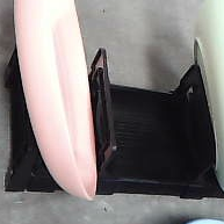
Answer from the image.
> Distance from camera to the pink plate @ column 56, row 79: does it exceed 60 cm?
No
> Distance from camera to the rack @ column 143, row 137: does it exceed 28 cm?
Yes
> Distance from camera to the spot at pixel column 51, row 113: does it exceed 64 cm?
No
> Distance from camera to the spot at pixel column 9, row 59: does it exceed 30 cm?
Yes
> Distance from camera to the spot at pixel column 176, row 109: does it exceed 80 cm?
No
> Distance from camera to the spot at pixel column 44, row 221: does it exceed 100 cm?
No
